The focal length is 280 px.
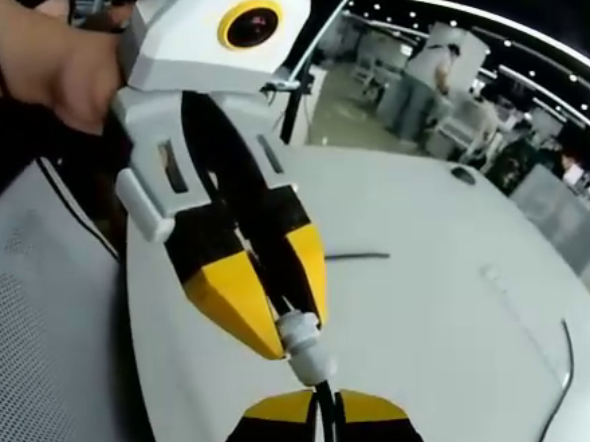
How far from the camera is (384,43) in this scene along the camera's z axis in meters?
4.283

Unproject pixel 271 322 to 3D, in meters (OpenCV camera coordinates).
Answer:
(-0.009, 0.038, 0.101)

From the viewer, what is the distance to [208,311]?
0.097 metres

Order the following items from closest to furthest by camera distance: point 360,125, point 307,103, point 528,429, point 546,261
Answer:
point 528,429, point 546,261, point 307,103, point 360,125

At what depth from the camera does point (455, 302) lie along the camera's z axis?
38.0 centimetres

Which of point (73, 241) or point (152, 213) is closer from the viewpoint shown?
point (152, 213)

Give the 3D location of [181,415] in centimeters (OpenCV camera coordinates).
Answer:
(-10.5, 16.7, 19.2)

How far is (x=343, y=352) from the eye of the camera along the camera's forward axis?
11.04 inches

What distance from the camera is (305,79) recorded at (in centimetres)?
65.6

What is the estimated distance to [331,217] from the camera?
0.468m

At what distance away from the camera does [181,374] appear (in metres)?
0.224

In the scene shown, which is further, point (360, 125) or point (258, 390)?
point (360, 125)

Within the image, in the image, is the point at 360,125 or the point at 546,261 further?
the point at 360,125

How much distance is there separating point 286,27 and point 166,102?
6.4 centimetres

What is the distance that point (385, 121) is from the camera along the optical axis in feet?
11.848

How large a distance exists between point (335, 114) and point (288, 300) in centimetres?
371.8

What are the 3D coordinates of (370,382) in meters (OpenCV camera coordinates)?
(0.079, 0.170, 0.257)

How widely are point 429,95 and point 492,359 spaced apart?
3.386 m

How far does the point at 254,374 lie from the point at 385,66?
5232 mm

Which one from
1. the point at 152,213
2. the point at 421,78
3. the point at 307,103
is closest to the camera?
the point at 152,213

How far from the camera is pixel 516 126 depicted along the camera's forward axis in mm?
2693

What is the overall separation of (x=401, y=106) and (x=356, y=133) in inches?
33.86

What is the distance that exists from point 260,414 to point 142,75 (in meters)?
0.132
